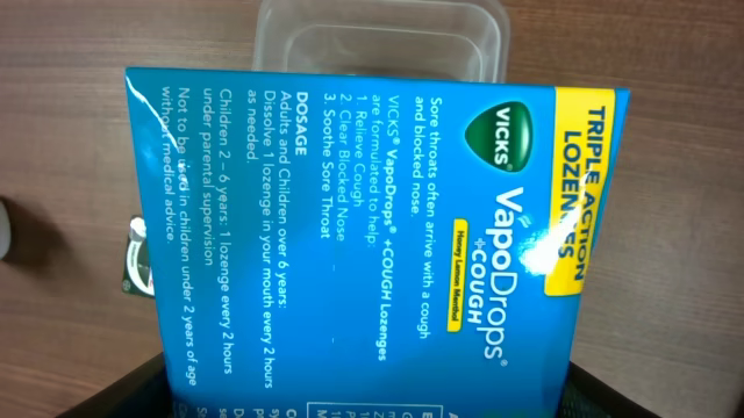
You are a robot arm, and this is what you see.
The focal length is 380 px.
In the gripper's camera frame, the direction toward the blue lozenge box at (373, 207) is up.
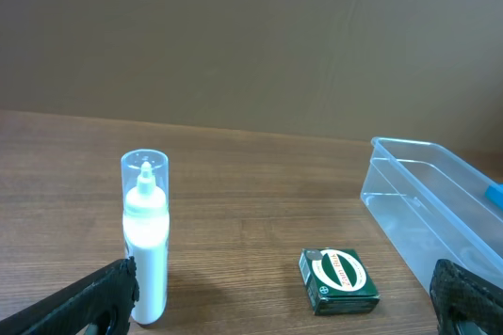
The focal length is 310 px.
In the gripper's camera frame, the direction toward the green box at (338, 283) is down.
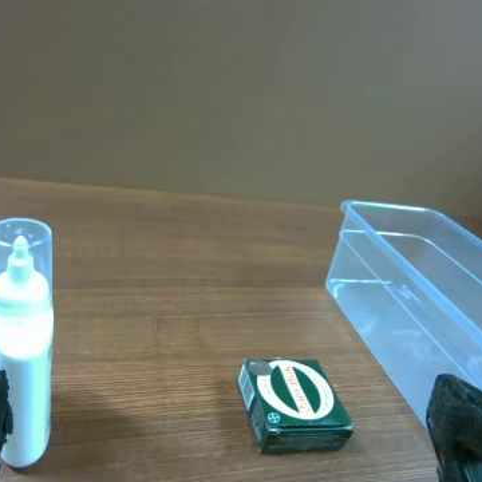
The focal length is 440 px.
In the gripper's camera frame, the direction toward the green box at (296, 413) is down.
